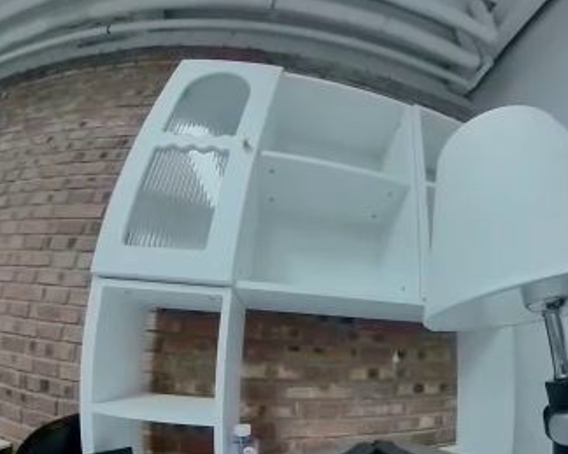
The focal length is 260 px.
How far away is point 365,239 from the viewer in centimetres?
82.6

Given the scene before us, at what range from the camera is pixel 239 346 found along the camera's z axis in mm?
609

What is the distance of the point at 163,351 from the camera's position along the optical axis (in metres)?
0.73

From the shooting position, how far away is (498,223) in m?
0.13

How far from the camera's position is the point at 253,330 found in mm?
755

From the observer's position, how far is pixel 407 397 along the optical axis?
65.8cm

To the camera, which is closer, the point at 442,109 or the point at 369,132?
the point at 369,132

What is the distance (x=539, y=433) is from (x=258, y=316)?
3.571ft

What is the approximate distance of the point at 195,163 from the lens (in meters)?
0.63

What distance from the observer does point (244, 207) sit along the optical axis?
58.4cm

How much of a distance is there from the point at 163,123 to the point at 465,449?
4.116 feet

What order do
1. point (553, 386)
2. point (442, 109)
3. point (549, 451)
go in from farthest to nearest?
point (442, 109)
point (549, 451)
point (553, 386)

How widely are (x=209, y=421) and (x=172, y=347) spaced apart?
1.251ft

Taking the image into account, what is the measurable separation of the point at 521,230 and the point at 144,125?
0.78m

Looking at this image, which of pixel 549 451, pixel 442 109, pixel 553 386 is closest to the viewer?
pixel 553 386

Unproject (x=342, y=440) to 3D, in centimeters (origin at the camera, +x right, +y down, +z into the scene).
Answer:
(13.9, 62.6, 60.4)

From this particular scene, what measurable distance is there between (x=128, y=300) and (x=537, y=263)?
2.351 ft

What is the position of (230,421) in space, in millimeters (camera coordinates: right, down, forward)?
(-132, 374, 451)

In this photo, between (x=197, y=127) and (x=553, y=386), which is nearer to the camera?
(x=553, y=386)

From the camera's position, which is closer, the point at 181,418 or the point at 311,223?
the point at 181,418

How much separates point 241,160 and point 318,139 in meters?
0.45

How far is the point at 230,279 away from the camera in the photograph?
501 millimetres

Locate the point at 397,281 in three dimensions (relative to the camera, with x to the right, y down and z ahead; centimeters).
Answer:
(28.8, 13.3, 63.2)
